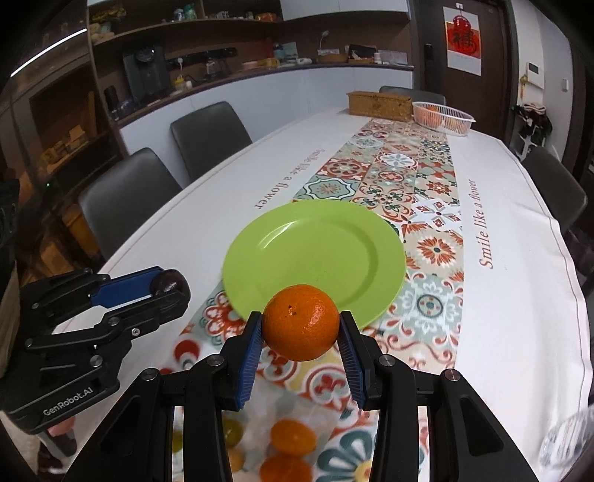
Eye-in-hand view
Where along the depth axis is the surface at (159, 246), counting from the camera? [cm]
roughly 35.8 cm
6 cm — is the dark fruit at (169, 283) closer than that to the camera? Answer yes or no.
no
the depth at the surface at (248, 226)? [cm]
roughly 31.6 cm
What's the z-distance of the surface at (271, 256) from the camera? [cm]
roughly 29.1 cm
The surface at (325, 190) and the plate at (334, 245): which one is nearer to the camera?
the plate at (334, 245)
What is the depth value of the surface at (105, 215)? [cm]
roughly 57.0 cm
